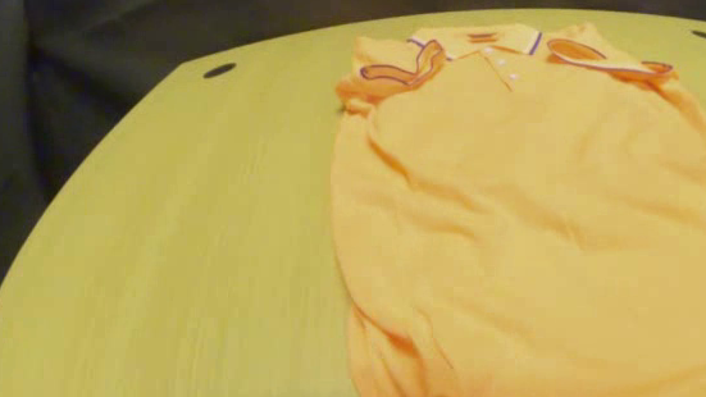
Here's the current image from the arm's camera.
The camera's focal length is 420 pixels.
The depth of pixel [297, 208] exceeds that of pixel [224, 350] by 0.086 metres.
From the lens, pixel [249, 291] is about 0.246 metres away.
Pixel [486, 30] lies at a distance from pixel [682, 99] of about 0.326 metres.
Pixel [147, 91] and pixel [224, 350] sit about 0.916 metres from each other.
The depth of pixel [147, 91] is 0.905 metres.
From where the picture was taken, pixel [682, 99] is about 0.284 metres away.
